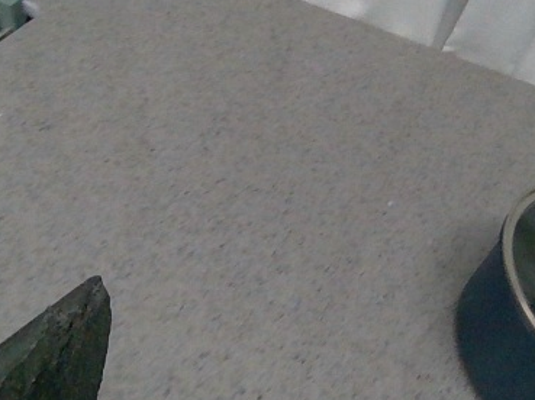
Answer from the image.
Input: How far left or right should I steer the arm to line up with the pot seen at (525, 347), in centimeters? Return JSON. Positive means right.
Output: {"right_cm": 11.2}
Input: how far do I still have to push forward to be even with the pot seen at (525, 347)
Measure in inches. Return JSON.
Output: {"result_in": 5.7}
